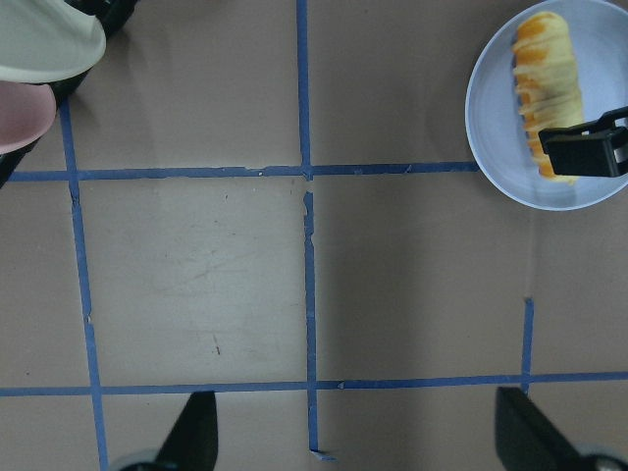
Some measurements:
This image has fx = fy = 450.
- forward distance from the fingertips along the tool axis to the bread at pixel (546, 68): 29 cm
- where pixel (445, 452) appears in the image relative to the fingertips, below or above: below
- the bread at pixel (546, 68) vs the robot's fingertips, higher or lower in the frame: higher
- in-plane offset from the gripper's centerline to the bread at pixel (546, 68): right: 20 cm; up: 18 cm
